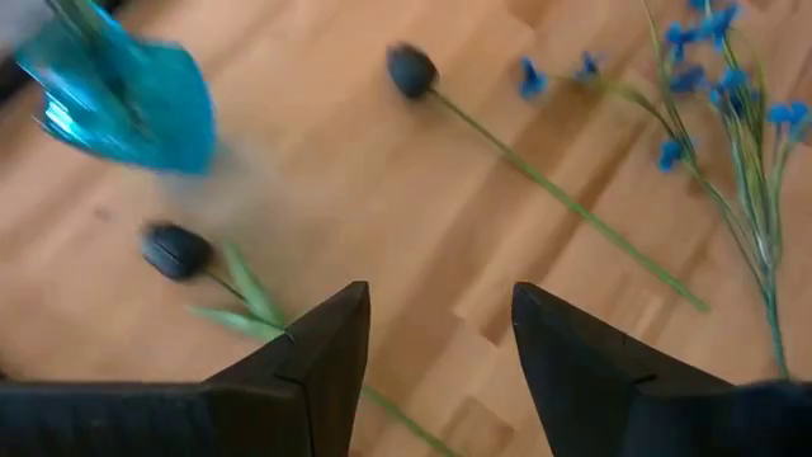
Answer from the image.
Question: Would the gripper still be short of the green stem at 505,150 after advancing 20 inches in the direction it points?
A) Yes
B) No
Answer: B

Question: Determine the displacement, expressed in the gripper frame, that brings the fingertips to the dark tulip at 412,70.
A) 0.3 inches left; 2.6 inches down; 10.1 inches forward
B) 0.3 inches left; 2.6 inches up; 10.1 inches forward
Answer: B

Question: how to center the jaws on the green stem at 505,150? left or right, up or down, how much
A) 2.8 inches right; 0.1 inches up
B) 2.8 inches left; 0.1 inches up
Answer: A

